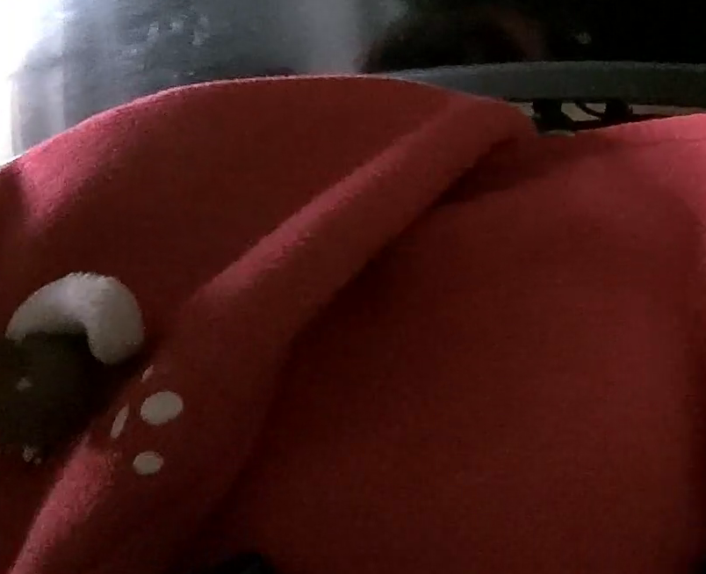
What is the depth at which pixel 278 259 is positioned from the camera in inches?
5.91

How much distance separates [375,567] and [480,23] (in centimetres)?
26.2

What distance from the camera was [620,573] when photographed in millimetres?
105

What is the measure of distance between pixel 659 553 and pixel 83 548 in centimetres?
10.9

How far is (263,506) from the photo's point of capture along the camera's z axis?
0.12 m

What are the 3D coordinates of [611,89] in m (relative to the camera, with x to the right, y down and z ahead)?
(0.112, -0.094, 0.275)

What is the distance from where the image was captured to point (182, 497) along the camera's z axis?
119 millimetres

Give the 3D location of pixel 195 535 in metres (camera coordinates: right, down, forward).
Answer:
(-0.032, 0.047, 0.120)

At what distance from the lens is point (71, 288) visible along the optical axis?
139 millimetres

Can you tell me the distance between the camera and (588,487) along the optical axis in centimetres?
11.5

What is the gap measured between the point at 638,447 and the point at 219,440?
84 mm

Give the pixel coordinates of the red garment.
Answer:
(478,382)

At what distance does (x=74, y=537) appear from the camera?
10.7 cm

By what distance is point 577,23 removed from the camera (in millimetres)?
269

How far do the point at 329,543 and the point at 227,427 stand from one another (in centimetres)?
3.1
